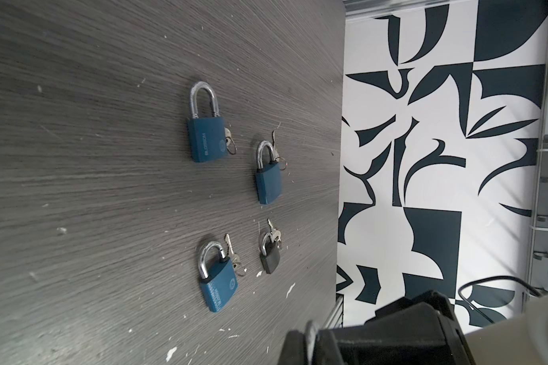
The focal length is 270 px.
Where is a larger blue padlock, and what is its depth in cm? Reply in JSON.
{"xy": [211, 140], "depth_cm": 23.4}
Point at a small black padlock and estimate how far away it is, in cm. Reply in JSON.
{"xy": [269, 246], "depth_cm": 35.9}
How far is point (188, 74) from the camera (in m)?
0.225
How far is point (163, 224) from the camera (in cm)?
21.1
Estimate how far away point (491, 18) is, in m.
0.598
